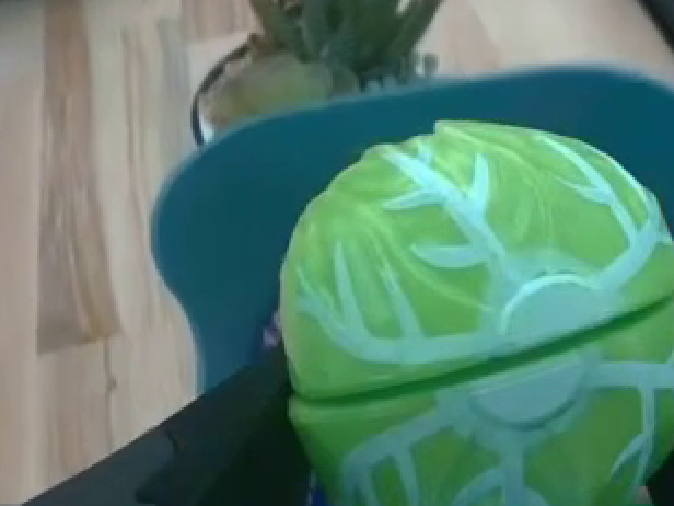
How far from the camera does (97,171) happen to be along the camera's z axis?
1.291ft

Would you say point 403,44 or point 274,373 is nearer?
point 274,373

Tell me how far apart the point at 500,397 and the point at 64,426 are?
0.948 ft

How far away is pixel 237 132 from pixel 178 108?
0.19m

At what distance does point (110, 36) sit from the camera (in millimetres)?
448

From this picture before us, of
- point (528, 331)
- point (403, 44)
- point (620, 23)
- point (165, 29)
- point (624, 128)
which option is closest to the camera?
point (528, 331)

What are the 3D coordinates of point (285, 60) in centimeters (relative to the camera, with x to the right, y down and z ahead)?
(-2.1, -8.3, 31.0)

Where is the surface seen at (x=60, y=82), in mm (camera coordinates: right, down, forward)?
(-162, -101, 433)

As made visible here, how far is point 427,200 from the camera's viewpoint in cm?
7.7

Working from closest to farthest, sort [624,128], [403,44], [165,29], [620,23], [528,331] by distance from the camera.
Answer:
[528,331], [624,128], [403,44], [620,23], [165,29]

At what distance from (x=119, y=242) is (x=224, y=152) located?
6.08 inches

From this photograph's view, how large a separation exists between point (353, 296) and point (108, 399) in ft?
0.90

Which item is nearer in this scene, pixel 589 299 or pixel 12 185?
pixel 589 299

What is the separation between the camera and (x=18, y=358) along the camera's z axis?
0.34 m

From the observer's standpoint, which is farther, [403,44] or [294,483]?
[403,44]

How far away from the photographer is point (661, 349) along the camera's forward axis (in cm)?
7.7

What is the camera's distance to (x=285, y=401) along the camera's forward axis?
0.09 m

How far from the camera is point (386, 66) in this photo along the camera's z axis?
0.989 ft

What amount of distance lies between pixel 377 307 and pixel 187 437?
2.3 centimetres

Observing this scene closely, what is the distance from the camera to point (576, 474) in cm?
7.4

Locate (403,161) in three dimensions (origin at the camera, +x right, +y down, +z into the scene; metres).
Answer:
(0.008, -0.011, 0.082)

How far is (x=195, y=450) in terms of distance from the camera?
71 mm

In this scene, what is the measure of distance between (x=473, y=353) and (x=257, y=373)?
1.22 inches
